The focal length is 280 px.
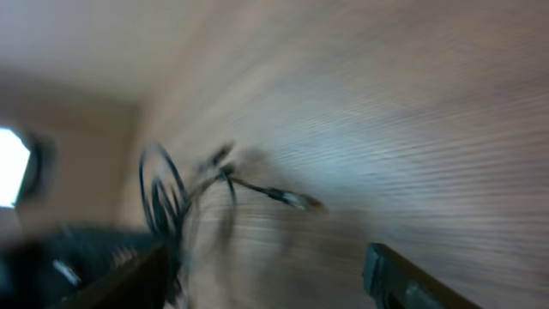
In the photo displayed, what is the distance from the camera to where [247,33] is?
309 mm

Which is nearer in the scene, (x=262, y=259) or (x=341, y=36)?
(x=341, y=36)

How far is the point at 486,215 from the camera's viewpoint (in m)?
0.104

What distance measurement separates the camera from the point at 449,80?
0.408 feet

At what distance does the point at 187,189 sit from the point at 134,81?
570 mm

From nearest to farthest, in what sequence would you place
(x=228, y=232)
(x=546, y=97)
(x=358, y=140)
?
(x=546, y=97) < (x=358, y=140) < (x=228, y=232)

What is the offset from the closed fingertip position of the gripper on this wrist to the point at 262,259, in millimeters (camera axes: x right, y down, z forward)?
(-7, 46, 116)

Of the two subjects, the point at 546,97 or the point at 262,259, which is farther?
the point at 262,259

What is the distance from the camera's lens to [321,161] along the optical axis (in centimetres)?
18.0

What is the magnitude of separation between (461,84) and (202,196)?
0.905 feet

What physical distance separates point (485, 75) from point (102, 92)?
99.3 cm

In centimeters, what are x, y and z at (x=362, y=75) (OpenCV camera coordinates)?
(5.4, -4.6, 16.5)

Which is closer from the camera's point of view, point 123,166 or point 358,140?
point 358,140

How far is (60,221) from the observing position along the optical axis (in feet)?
2.599

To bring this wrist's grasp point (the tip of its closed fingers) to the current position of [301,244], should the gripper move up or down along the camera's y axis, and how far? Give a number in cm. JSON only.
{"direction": "down", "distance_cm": 2.4}

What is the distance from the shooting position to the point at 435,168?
122 millimetres

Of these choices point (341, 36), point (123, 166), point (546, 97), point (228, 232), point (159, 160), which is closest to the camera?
point (546, 97)

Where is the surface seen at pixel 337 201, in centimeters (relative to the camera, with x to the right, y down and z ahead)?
(3.9, 2.8, 16.3)

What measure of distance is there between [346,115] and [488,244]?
9.5cm

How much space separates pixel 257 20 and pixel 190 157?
0.201m

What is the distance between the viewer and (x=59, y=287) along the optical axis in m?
0.150

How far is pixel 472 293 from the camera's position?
10.4cm

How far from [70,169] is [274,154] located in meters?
0.857

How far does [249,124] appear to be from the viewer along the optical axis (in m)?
0.267

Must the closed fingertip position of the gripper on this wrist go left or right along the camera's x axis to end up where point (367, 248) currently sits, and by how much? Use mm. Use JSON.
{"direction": "right", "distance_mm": 49}

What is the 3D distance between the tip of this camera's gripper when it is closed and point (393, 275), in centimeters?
3.8

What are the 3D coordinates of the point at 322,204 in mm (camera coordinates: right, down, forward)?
(32, 32, 172)
